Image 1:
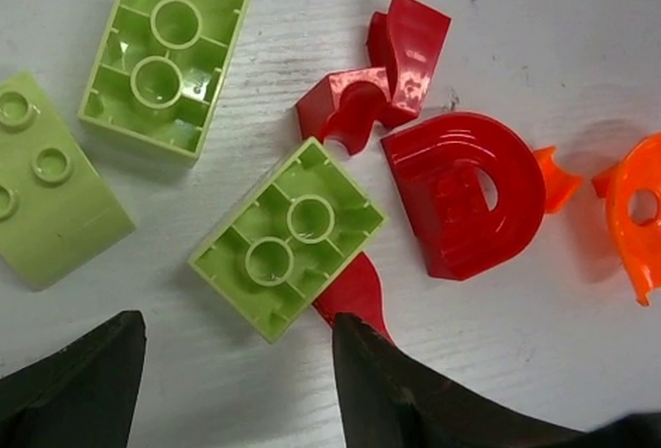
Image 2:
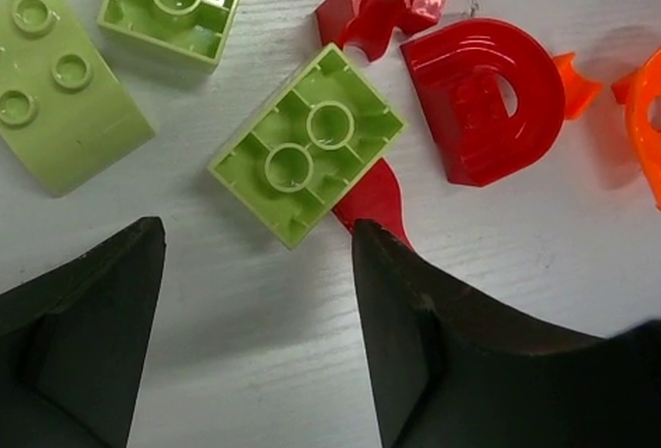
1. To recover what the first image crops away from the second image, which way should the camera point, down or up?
Down.
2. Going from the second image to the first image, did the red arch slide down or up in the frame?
Down.
